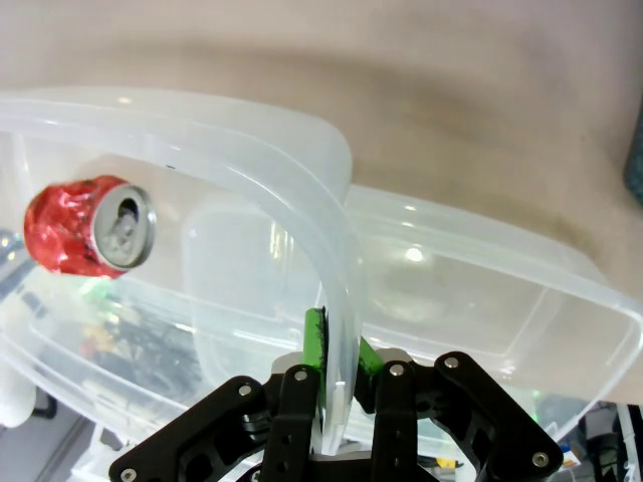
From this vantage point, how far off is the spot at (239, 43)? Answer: Approx. 23.6 cm
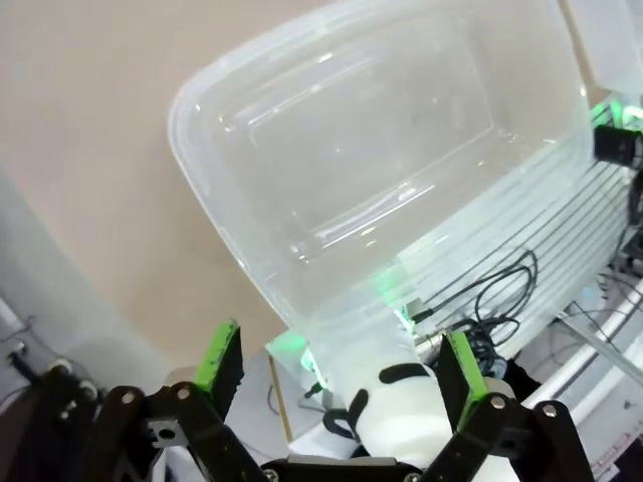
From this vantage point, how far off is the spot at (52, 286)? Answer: Approx. 108.0 cm
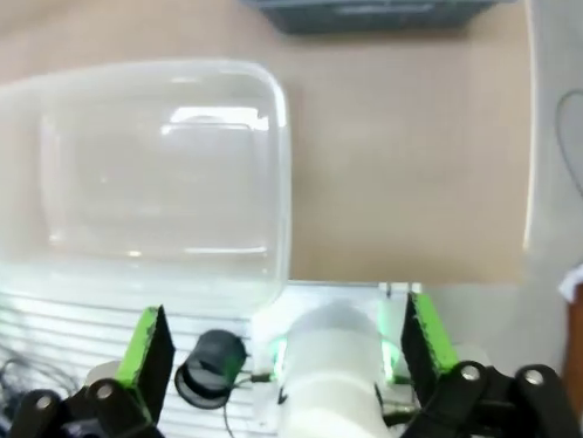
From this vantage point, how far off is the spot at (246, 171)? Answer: Approx. 41.8 cm
